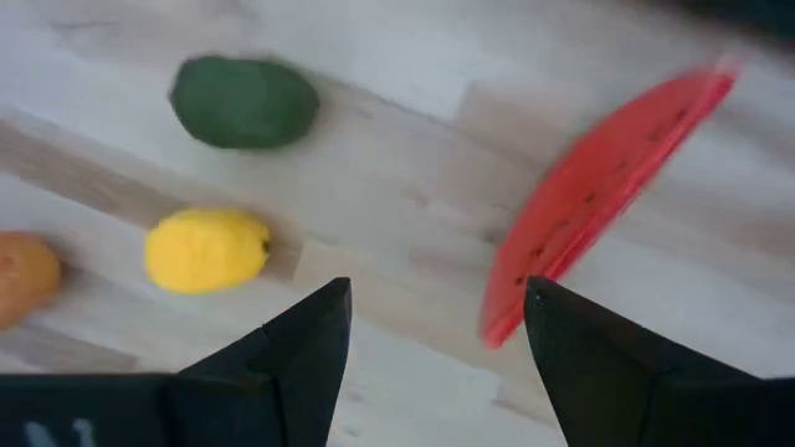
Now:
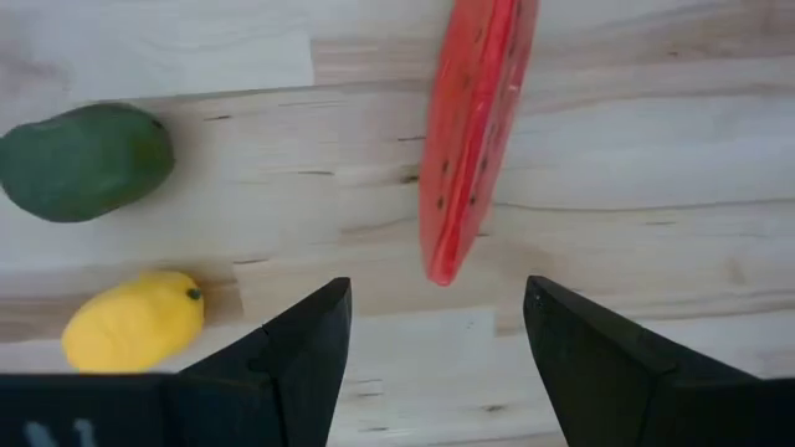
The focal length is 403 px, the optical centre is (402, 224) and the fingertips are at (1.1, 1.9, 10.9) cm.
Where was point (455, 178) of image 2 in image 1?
[546, 270]
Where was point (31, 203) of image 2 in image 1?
[194, 117]
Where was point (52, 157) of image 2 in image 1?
[228, 90]
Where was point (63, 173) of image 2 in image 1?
[230, 107]
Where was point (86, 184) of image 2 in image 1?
[241, 122]
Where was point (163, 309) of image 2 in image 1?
[240, 249]
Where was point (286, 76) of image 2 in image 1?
[433, 106]
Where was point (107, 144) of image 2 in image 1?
[275, 100]
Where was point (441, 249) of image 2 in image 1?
[503, 320]
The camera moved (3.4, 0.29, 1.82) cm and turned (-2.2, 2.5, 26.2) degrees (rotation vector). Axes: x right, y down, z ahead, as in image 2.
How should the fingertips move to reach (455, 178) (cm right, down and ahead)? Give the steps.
In image 1: (546, 270)
Lens distortion: small
With the camera's turn undone = (546, 270) rotated by (2.2, -2.5, -26.2) degrees = (529, 191)
Disparity in x = 529 - 455 = 74 px
Pixels from centre = 529 - 402 = 127 px
Depth = (focal length × move right - pixels from centre × move ahead) / disparity = (403 × 3.4 - 127 × 1.82) / 74 = (1370.2 - 231.14) / 74 = 1139.06 / 74 = 15.4 cm
Right of the camera = (x - centre x) × depth / focal length = (455 - 402) × 15.4 / 403 = 2.0 cm
Down from the camera = (y - centre y) × depth / focal length = (178 - 224) × 15.4 / 403 = -1.8 cm
From the fingertips = (right, down, depth) - fingertips = (2.0, -1.8, 15.4) - (1.1, 1.9, 10.9) = (0.9, -3.7, 4.5) cm
Would the fingertips close on that exact spot? no
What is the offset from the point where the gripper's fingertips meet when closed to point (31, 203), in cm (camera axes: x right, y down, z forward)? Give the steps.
In image 1: (194, 117)
Lens distortion: small
With the camera's turn undone = (194, 117) rotated by (2.2, -2.5, -26.2) degrees = (140, 209)
Disparity in x = 140 - 31 = 109 px
Pixels from centre = 140 - 402 = -262 px
Depth = (focal length × move right - pixels from centre × move ahead) / disparity = (403 × 3.4 - (-262) × 1.82) / 109 = (1370.2 - (-476.84)) / 109 = 1847.04 / 109 = 16.9 cm
Right of the camera ≈ -15.9 cm
Down from the camera ≈ -0.9 cm
From the fingertips = (right, down, depth) - fingertips = (-15.9, -0.9, 16.9) - (1.1, 1.9, 10.9) = (-17.0, -2.8, 6.0) cm
Would the fingertips close on that exact spot? no
